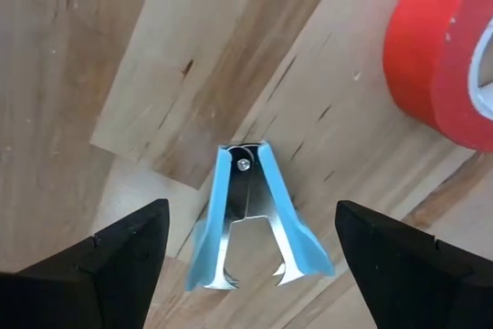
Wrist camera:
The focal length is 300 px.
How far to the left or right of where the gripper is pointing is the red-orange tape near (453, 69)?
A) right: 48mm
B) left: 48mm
A
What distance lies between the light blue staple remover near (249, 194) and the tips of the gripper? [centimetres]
0.9cm
